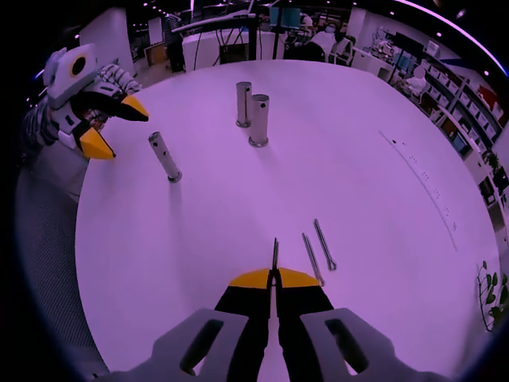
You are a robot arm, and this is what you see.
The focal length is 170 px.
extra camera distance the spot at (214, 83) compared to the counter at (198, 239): 0.18 m
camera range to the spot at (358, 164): 0.21 m
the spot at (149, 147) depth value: 0.20 m
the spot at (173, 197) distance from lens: 0.17 m
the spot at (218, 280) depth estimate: 0.13 m
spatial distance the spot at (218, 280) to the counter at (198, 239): 0.04 m
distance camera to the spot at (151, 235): 0.14 m
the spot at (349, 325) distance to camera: 0.04 m
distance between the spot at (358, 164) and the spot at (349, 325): 0.21 m
